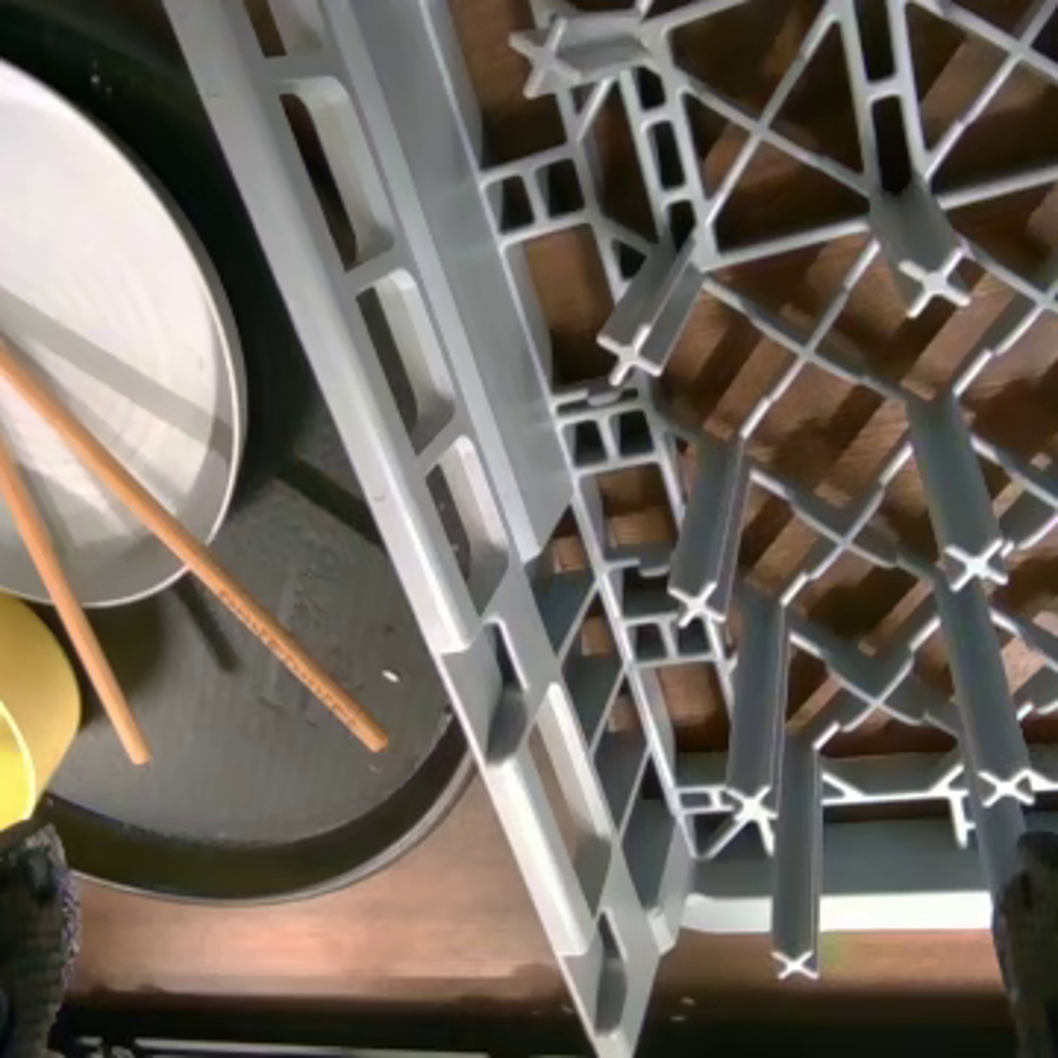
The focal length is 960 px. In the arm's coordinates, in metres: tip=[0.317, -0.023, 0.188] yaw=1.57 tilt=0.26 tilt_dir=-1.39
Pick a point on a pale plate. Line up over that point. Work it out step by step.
Pale plate: pixel (48, 230)
Where the gripper would land: (703, 342)
Offset right in the picture: about -0.204 m
Offset up in the picture: about 0.021 m
Picture right, in the arm's axes = (cos(yaw), sin(yaw)) = (cos(1.57), sin(1.57)) = (0.001, 1.000)
Picture up, in the arm's axes = (-sin(yaw), cos(yaw)) = (-1.000, 0.001)
Move = offset right * picture right + offset up * picture up = -0.204 * (0.001, 1.000) + 0.021 * (-1.000, 0.001) = (-0.021, -0.204) m
Target = tip + move = (0.317, -0.023) + (-0.021, -0.204) = (0.296, -0.227) m
Distance to move = sqrt((-0.021)^2 + (-0.204)^2) = 0.205 m
Lined up already (within 0.02 m)? 0.205 >= 0.02, so no
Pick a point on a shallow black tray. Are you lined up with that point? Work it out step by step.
Shallow black tray: pixel (265, 809)
Where the gripper would land: (703, 342)
Offset right in the picture: about -0.164 m
Offset up in the picture: about -0.216 m
Picture right, in the arm's axes = (cos(yaw), sin(yaw)) = (cos(1.57), sin(1.57)) = (0.001, 1.000)
Picture up, in the arm's axes = (-sin(yaw), cos(yaw)) = (-1.000, 0.001)
Move = offset right * picture right + offset up * picture up = -0.164 * (0.001, 1.000) + (-0.216) * (-1.000, 0.001) = (0.216, -0.164) m
Target = tip + move = (0.317, -0.023) + (0.216, -0.164) = (0.533, -0.187) m
Distance to move = sqrt(0.216^2 + (-0.164)^2) = 0.271 m
Lined up (within 0.02 m)? 0.271 >= 0.02, so no
